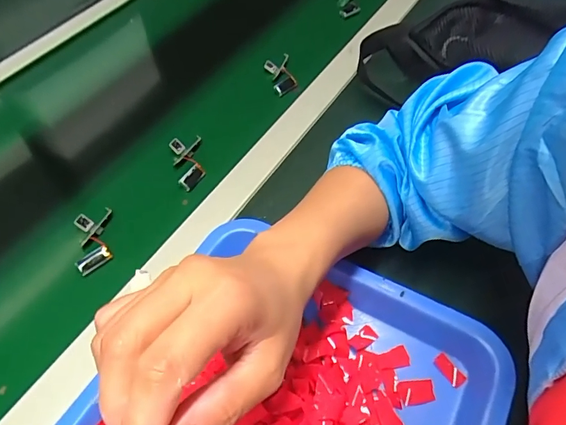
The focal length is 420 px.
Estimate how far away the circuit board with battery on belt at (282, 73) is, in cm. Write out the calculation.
Opposite edges: (267, 59), (281, 96)
Real span ≈ 5.3 cm
Apparent span = √((281 - 267)² + (96 - 59)²) = 40 px
Distance from the camera = focal length × real span / apparent span = 420 × 5.3 / 40 = 55.6 cm
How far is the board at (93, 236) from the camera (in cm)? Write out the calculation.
Opposite edges: (82, 213), (85, 276)
Real span ≈ 6.2 cm
Apparent span = √((85 - 82)² + (276 - 213)²) = 63 px
Distance from the camera = focal length × real span / apparent span = 420 × 6.2 / 63 = 41.3 cm
